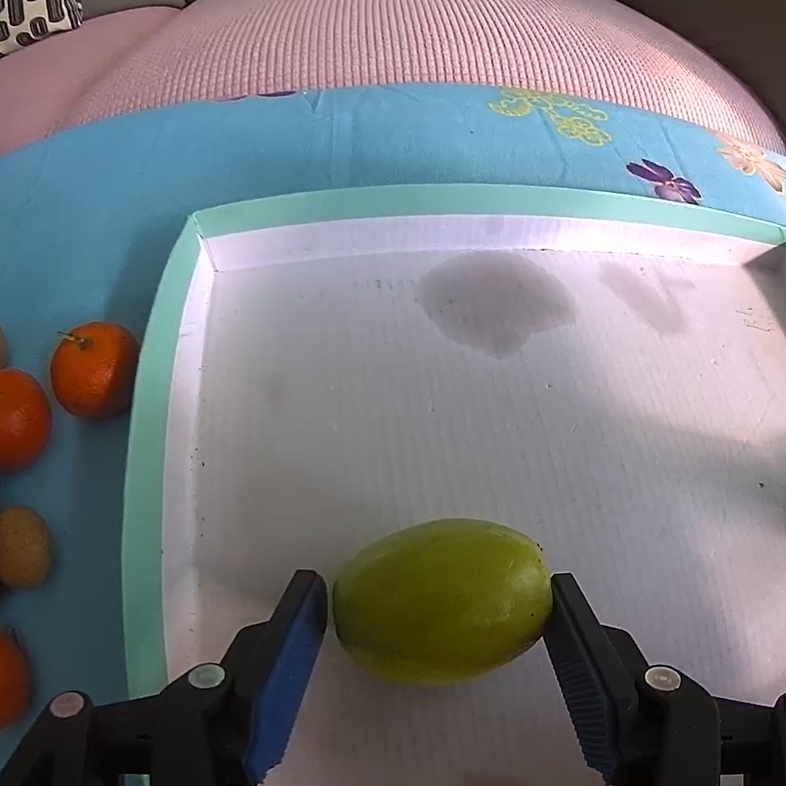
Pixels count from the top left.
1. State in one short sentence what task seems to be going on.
A gripper is picking up or placing a produce item in a shallow tray.
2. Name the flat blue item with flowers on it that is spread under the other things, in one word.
Cloth
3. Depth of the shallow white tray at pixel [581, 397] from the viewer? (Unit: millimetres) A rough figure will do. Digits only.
167
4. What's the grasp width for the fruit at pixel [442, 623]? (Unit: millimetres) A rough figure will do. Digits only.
52
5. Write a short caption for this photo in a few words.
Gripper holding a green fruit over a tray
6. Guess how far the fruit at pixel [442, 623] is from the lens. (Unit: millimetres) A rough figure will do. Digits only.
101
